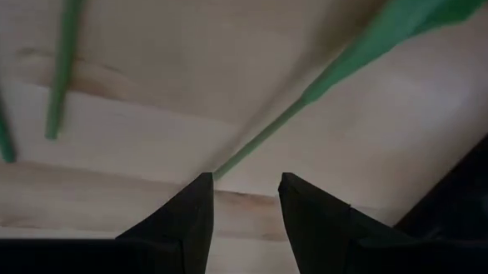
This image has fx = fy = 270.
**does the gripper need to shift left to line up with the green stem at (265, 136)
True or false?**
False

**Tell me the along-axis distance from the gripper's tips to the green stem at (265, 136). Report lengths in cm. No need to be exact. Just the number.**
4

